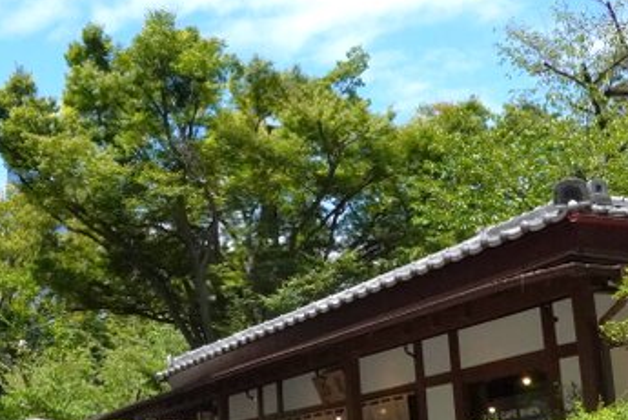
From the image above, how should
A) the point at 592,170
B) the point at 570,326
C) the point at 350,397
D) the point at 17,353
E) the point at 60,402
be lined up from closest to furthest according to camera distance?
the point at 570,326 < the point at 350,397 < the point at 592,170 < the point at 60,402 < the point at 17,353

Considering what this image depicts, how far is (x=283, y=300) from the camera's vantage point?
72.2 ft

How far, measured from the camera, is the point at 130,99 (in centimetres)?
2376

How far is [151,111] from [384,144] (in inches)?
235

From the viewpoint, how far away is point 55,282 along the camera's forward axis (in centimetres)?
2597

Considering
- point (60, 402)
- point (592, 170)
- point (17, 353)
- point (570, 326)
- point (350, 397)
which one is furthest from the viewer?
point (17, 353)

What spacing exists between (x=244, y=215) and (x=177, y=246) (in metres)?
2.03

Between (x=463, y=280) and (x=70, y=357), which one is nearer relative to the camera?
(x=463, y=280)

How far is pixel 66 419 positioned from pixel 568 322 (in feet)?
50.3

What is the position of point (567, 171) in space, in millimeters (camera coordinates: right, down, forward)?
(4424, -682, 16826)

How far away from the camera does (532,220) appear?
755 cm

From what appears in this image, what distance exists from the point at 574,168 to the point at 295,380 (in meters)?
6.89

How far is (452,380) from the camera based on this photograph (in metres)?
9.78

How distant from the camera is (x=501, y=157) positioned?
57.6ft

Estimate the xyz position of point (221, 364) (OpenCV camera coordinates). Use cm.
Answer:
(-135, 223, 1354)

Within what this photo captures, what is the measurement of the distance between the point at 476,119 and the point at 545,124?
23.6ft

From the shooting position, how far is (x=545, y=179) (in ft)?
56.0

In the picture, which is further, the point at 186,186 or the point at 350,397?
the point at 186,186

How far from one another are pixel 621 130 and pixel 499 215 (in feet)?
8.42

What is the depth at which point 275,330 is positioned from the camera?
11597 mm

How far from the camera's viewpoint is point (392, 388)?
421 inches

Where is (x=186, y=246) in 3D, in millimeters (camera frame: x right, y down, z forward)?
(-3378, 959, 24599)

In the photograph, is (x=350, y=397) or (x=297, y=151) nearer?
(x=350, y=397)
